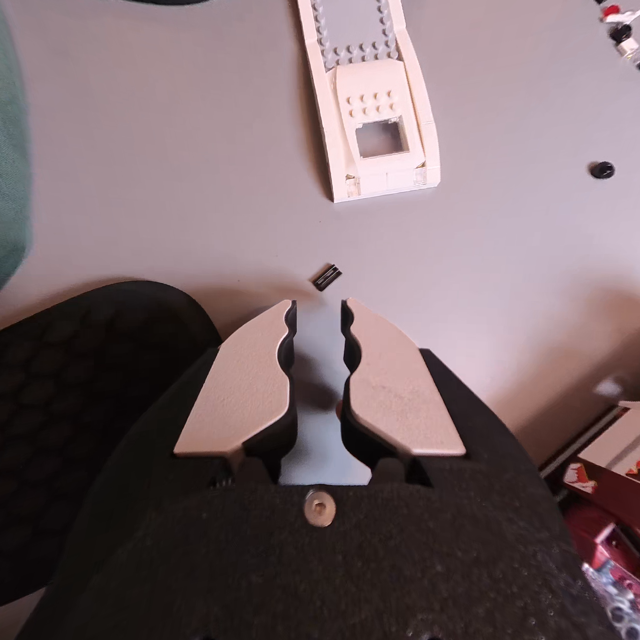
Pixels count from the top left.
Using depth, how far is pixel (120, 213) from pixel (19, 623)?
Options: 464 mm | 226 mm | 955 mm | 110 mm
226 mm

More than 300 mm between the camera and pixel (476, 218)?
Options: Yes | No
No

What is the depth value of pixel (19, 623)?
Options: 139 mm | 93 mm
139 mm

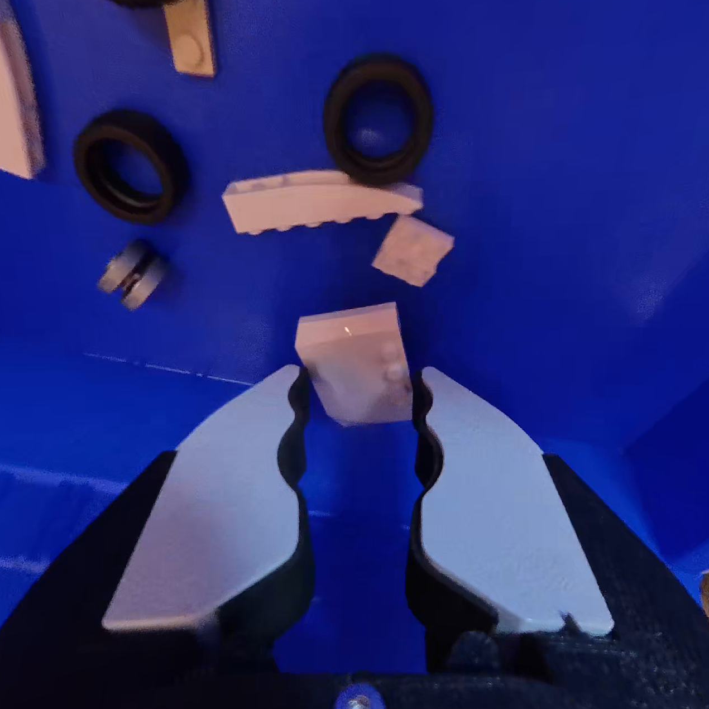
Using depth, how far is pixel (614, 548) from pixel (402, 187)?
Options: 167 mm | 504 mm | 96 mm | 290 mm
96 mm

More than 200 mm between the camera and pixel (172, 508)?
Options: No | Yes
No

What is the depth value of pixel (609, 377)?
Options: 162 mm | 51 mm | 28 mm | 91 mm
162 mm

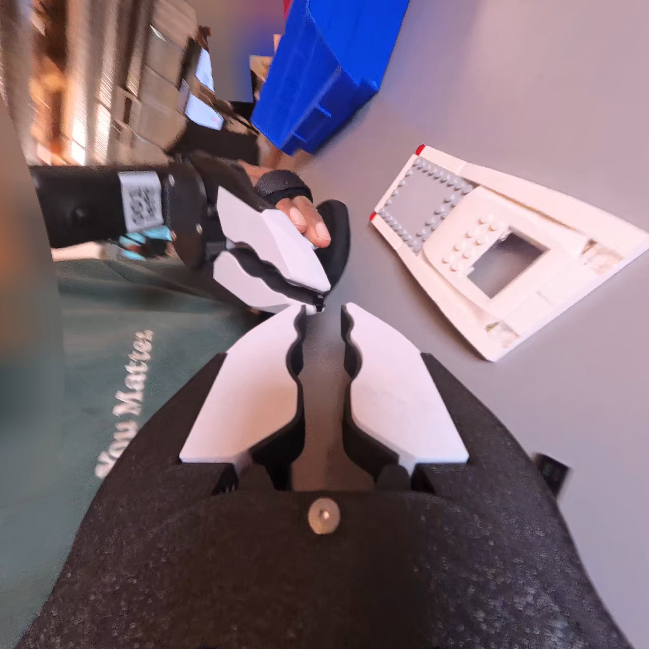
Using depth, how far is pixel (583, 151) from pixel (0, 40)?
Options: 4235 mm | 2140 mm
4235 mm

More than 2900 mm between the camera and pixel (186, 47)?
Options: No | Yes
Yes

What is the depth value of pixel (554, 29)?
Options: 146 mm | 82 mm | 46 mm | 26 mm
146 mm

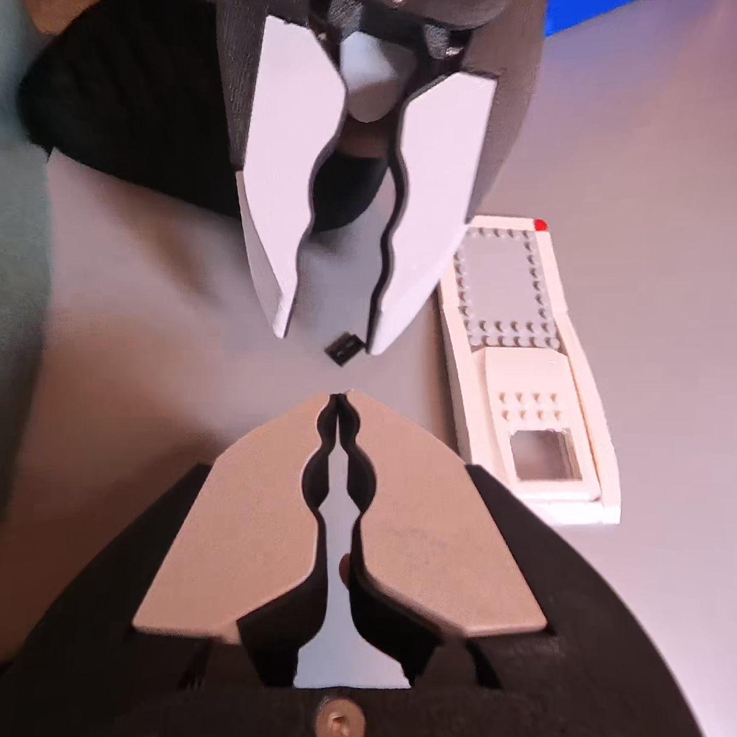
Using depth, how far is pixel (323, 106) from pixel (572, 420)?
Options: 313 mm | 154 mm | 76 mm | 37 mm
154 mm

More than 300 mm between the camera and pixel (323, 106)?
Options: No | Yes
No

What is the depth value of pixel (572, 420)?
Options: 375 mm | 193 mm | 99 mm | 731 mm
193 mm

